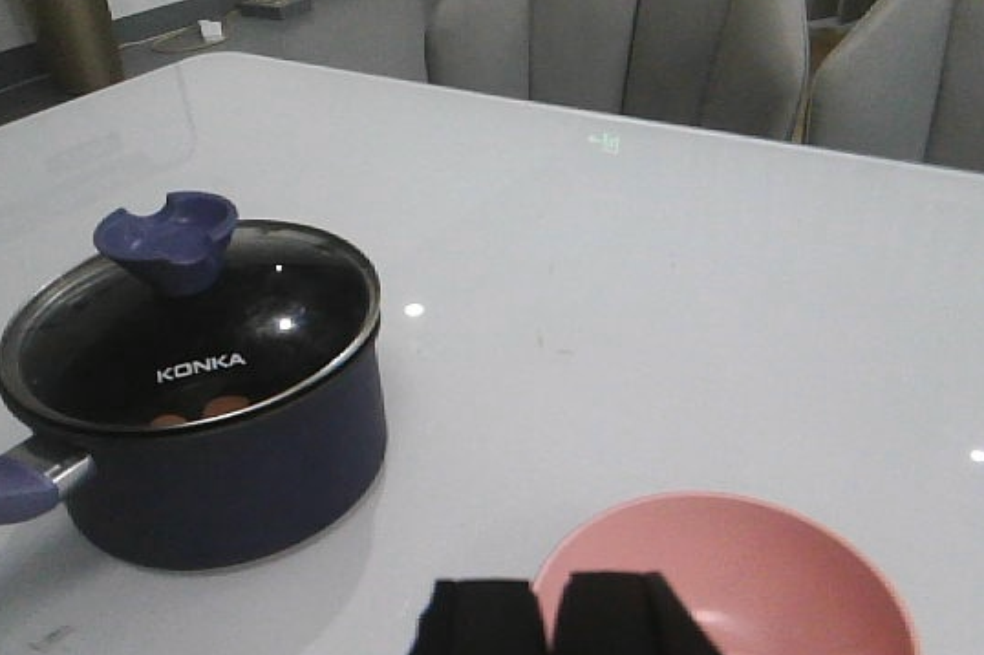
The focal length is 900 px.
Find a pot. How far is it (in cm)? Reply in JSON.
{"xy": [191, 375], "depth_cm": 37.9}
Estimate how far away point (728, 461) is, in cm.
47.6
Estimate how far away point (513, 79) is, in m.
1.189
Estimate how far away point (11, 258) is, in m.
0.681
